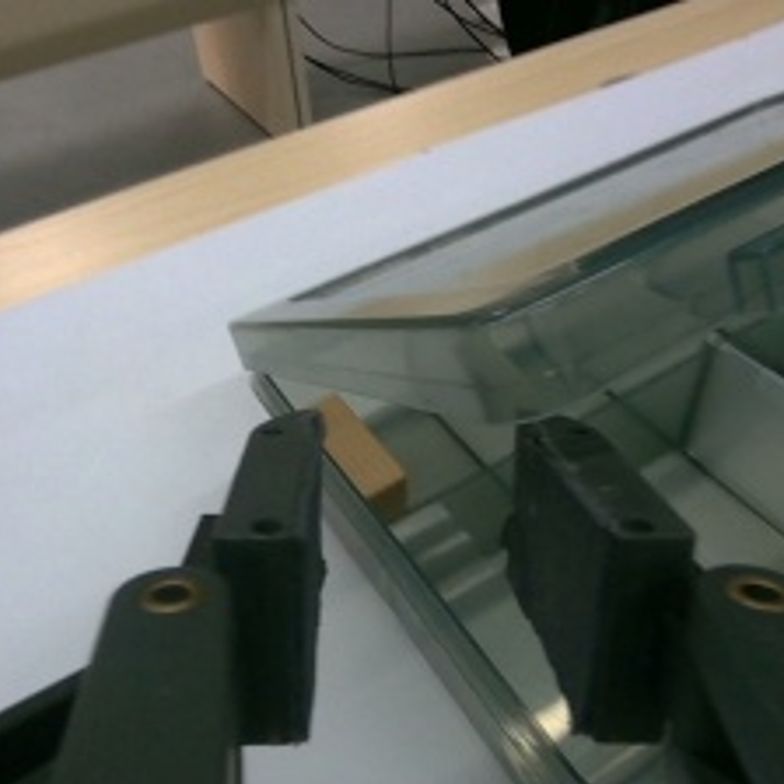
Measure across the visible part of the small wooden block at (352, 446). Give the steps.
Actual size: about 3.5 cm
Edge pixels: (315, 404), (405, 507)
Size in the image = sqrt((405 - 315)^2 + (507 - 404)^2) = 137 px
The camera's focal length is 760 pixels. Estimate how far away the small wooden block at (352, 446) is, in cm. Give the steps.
Depth = focal length * actual size / size in the image = 760 * 3.5 / 137 = 19.4 cm
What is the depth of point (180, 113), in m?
1.980
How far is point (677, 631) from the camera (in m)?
0.073
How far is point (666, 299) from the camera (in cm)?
10.8
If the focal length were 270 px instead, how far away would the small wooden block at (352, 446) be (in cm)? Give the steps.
Depth = focal length * actual size / size in the image = 270 * 3.5 / 137 = 6.9 cm
